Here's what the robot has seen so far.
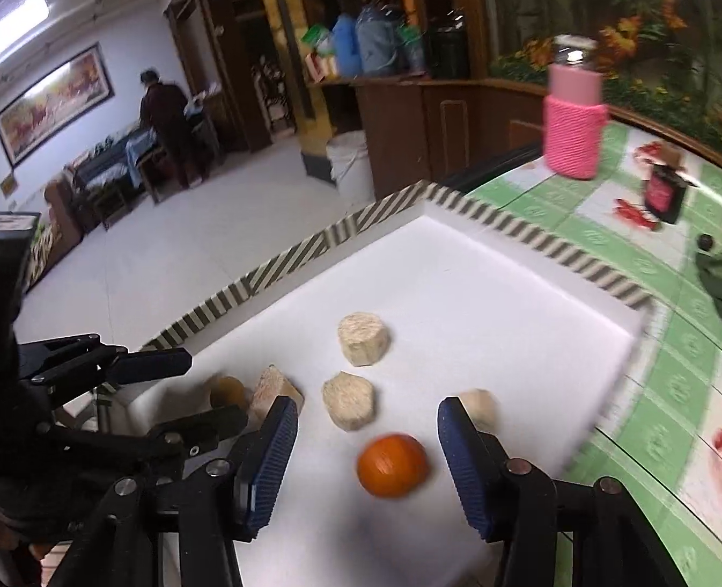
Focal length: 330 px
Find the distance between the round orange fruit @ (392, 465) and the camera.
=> 5.0 in
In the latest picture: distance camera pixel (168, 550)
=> 4.8 in
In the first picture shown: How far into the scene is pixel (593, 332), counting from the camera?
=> 7.2 in
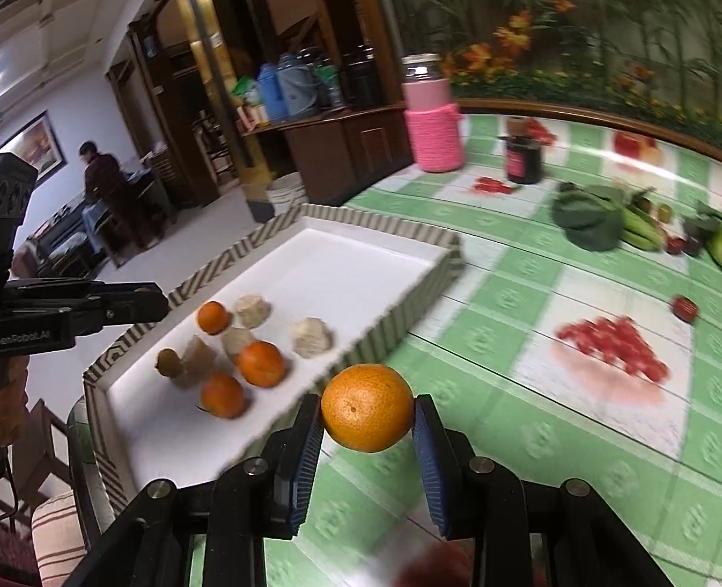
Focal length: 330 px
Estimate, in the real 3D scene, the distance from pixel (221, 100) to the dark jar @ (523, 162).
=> 85.9 in
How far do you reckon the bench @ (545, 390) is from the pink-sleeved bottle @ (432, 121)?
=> 15.4 in
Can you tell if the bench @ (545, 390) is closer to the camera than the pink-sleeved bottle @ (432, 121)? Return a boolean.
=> True
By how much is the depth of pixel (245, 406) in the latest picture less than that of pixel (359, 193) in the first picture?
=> 65.9 in
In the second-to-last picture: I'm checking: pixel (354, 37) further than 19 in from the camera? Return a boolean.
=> True
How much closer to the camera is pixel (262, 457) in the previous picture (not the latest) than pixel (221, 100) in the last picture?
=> 68.9 in
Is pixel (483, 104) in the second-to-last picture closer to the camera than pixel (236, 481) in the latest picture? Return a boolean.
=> False
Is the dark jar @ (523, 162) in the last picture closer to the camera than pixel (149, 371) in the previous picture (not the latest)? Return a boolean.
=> False
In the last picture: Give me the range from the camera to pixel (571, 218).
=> 11.6 in
